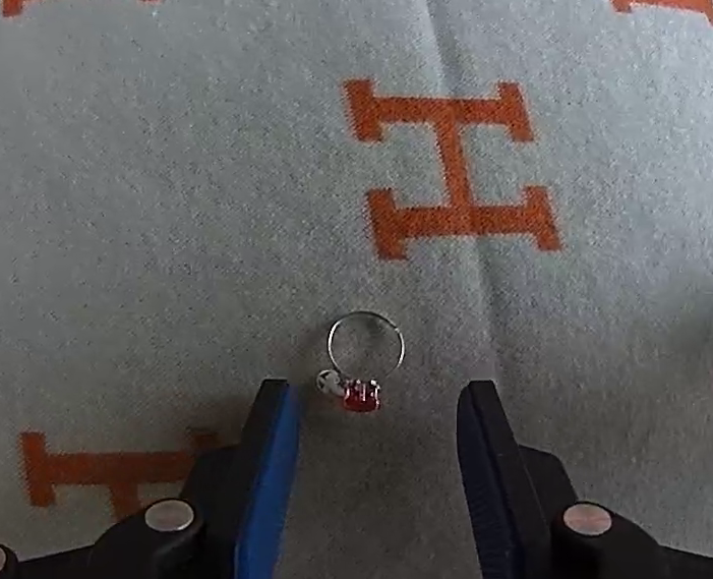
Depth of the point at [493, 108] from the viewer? I'd say 15.0 centimetres.
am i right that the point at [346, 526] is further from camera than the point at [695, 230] No.
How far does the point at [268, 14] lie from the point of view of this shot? I'd say 14.5 centimetres.
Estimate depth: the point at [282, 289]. The camera is 13.5 centimetres from the point at [282, 289].
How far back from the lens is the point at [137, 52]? I'd say 13.8 centimetres.
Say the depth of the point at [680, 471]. 14.3 centimetres.
